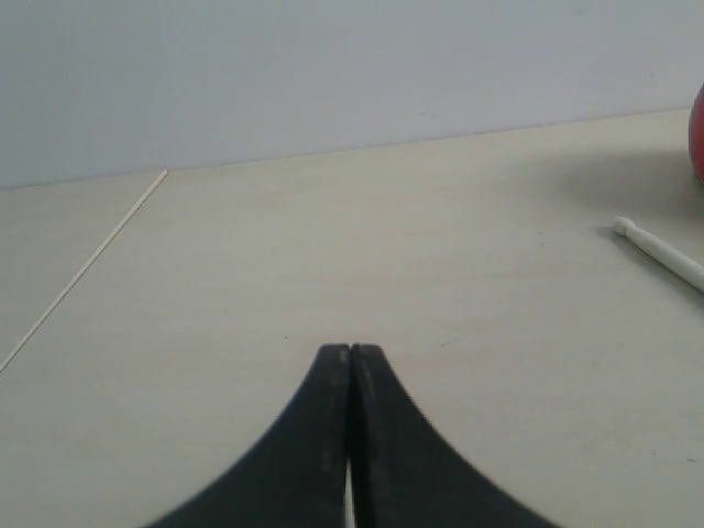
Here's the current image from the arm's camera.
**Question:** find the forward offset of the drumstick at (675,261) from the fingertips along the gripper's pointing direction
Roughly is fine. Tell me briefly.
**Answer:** Roughly 27 cm ahead of the tips.

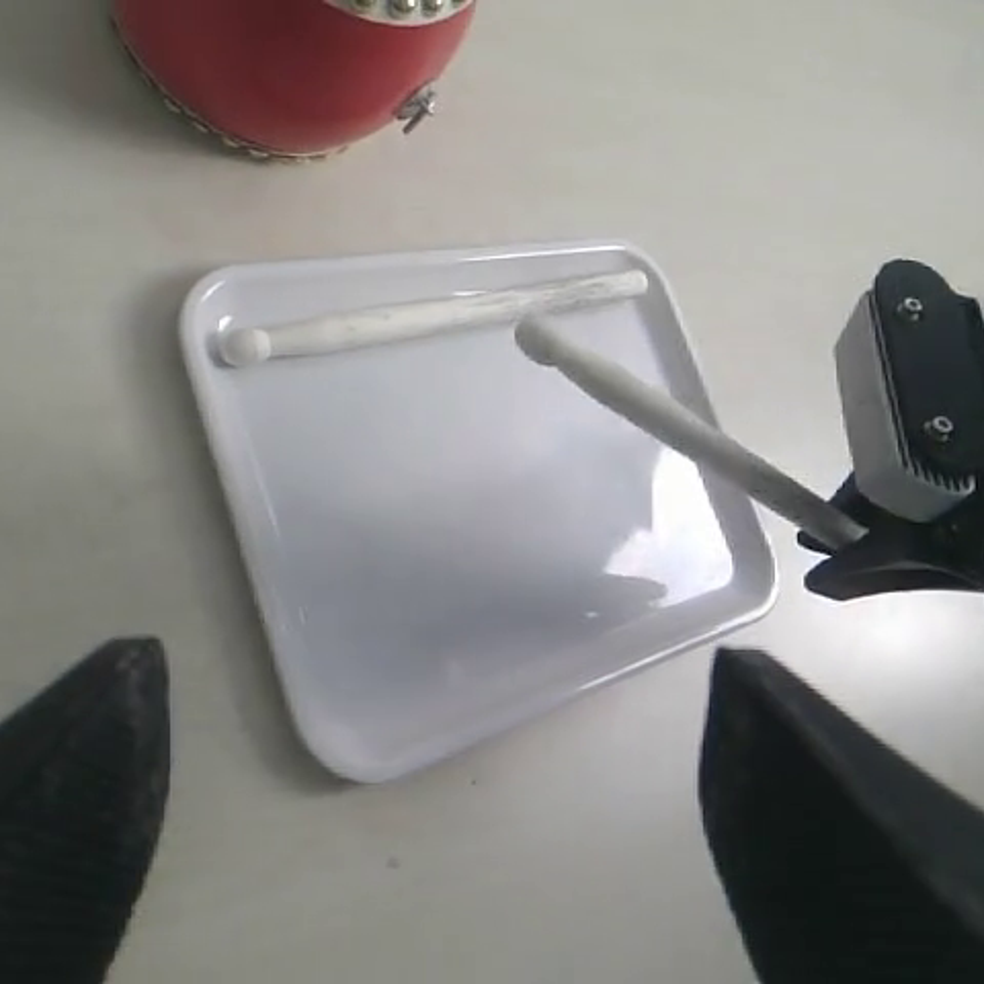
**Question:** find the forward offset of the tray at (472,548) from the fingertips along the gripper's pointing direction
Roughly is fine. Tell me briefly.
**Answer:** Roughly 27 cm ahead of the tips.

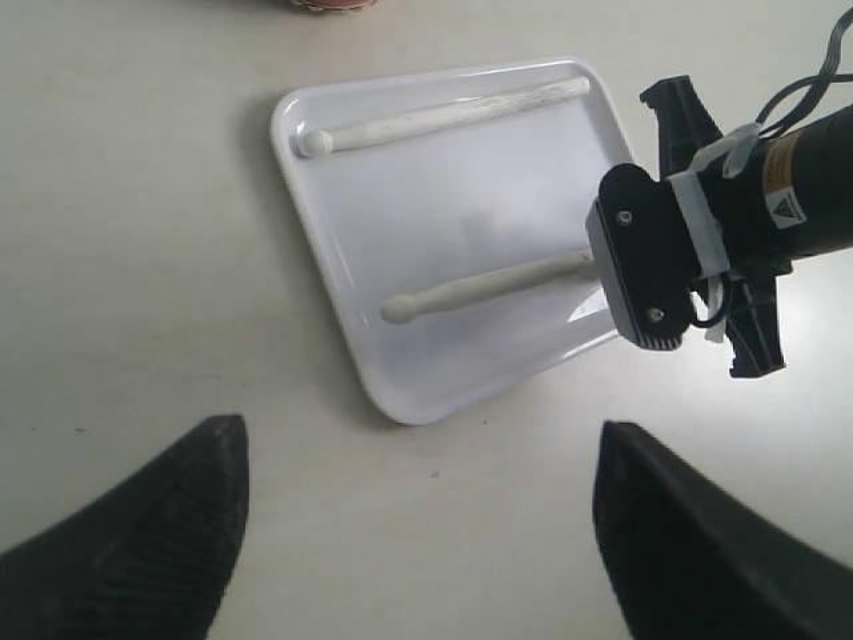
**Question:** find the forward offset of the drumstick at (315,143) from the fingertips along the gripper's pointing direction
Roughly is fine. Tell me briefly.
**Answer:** Roughly 26 cm ahead of the tips.

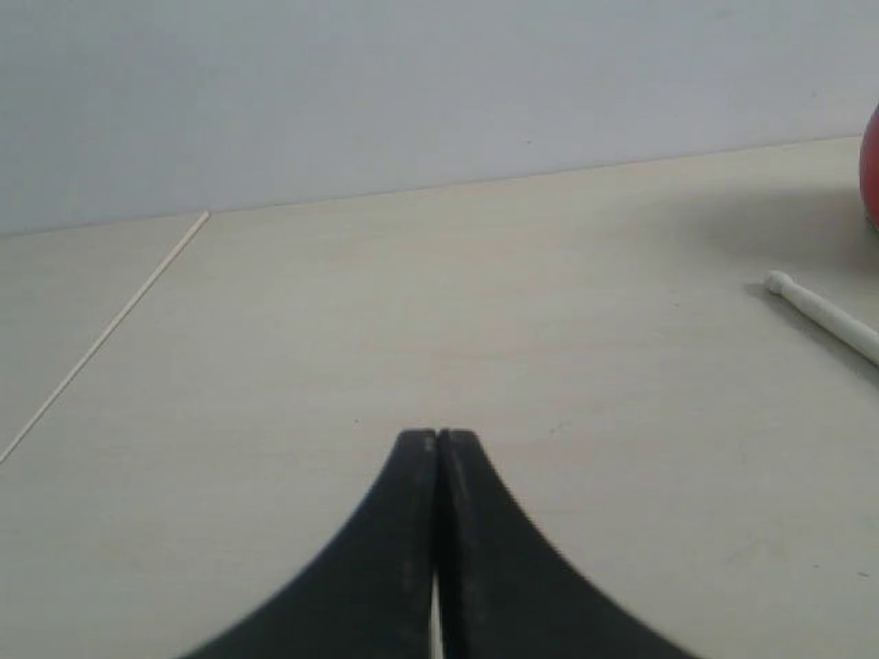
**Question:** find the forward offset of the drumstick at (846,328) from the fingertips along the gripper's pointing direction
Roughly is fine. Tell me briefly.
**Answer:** Roughly 27 cm ahead of the tips.

